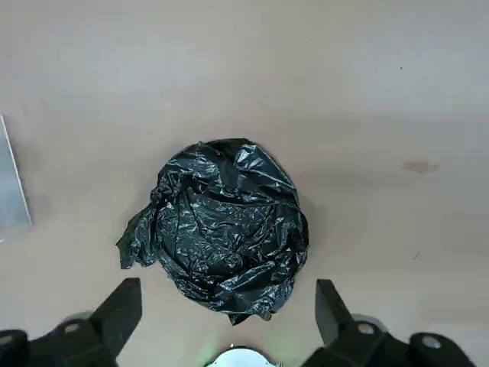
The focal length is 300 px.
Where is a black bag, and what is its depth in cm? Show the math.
Pixel: (223, 223)
Opposite edges: (155, 188), (303, 264)
Size in pixels = sqrt((303 - 155)**2 + (264 - 188)**2) = 166 px
True size ~ 33.1 cm
Distance = focal length * true size / size in pixels = 300 * 33.1 / 166 = 59.8 cm
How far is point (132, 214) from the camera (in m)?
0.624
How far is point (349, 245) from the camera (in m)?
0.643
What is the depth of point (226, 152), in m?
0.532
